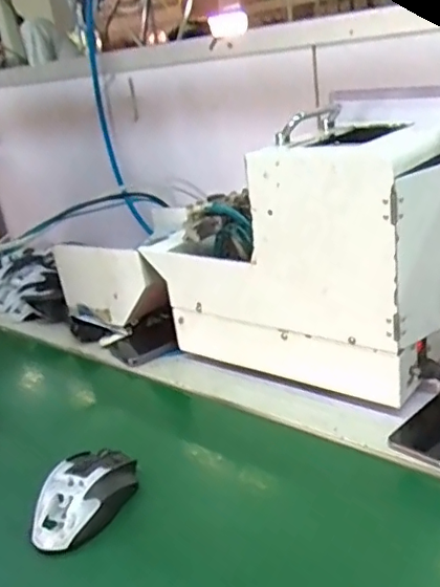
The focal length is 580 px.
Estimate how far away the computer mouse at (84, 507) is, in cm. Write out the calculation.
Edges: (120, 451), (37, 550)
Actual span ~ 12.0 cm
Apparent span = sqrt((120 - 37)**2 + (550 - 451)**2) = 129 px
Distance = focal length * actual span / apparent span = 580 * 12.0 / 129 = 54.0 cm
